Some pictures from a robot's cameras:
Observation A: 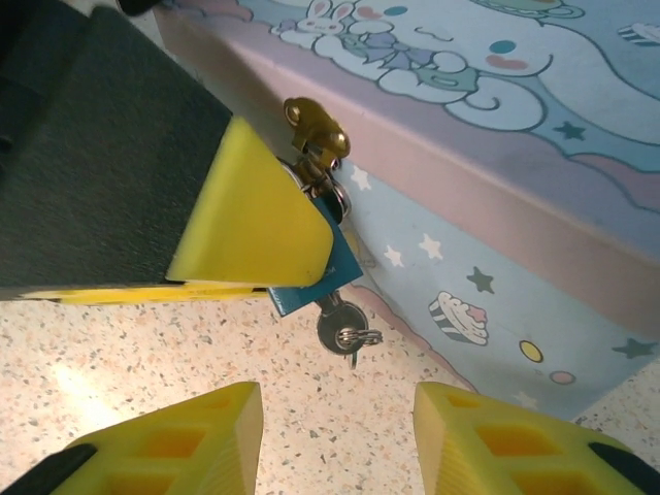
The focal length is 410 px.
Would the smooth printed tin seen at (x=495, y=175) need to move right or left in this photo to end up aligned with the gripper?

left

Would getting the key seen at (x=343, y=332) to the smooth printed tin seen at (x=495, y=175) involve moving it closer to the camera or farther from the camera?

closer

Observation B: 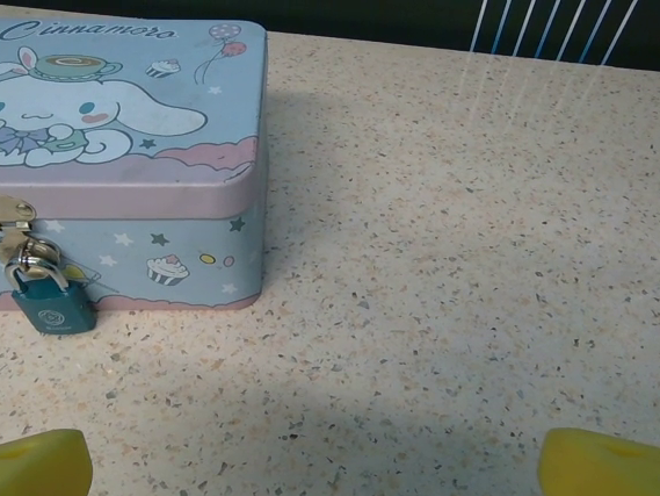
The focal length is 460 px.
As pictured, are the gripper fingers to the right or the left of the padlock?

right

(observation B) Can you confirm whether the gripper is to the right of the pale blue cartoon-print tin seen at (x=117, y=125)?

yes

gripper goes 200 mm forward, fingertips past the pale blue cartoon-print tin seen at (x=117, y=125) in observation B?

yes

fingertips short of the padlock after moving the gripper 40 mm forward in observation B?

yes

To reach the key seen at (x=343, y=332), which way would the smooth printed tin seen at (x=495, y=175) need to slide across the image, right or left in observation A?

left

